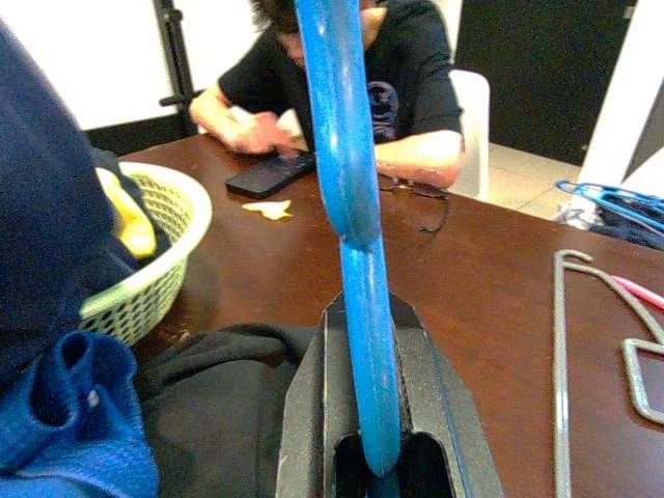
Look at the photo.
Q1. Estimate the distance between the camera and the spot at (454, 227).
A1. It's 52.2 centimetres away.

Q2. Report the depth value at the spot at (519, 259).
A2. Close to 45.8 centimetres.

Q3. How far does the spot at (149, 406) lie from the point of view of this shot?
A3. Estimated at 24.5 centimetres.

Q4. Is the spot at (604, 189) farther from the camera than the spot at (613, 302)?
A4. Yes.

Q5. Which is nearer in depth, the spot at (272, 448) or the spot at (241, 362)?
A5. The spot at (272, 448) is the nearer one.

